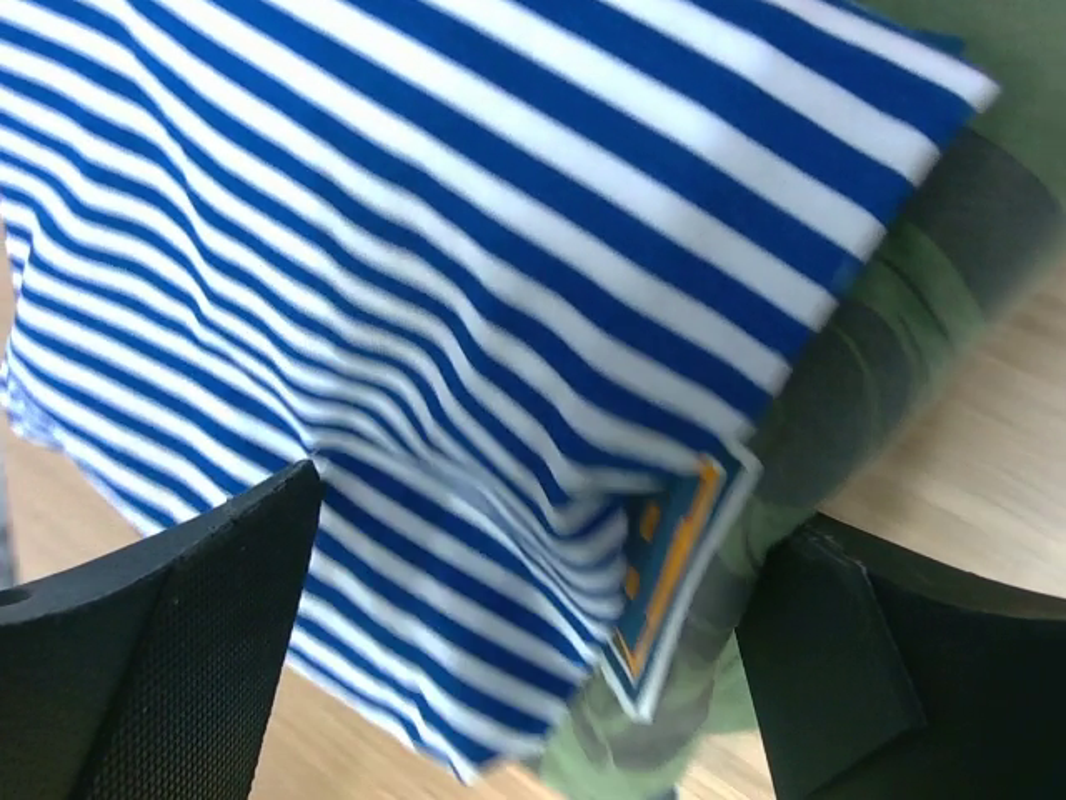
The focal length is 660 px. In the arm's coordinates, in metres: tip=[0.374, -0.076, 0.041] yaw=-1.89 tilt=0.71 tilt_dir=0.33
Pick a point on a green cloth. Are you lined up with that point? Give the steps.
Green cloth: at (983, 229)
Where the gripper would land if lowered vertically: (519, 483)
Offset right in the picture ≈ 0.080 m
Offset up in the picture ≈ 0.059 m
Picture right, in the arm's axes = (cos(yaw), sin(yaw)) = (cos(-1.89), sin(-1.89)) = (-0.314, -0.949)
Picture up, in the arm's axes = (-sin(yaw), cos(yaw)) = (0.949, -0.314)
Move = offset right × picture right + offset up × picture up = 0.080 × (-0.314, -0.949) + 0.059 × (0.949, -0.314) = (0.031, -0.094) m
Goal = tip + move = (0.374, -0.076) + (0.031, -0.094) = (0.405, -0.170) m
Length of the move = √(0.031² + (-0.094)²) = 0.099 m
Lined up (within 0.02 m)? 0.099 ≥ 0.02, so no
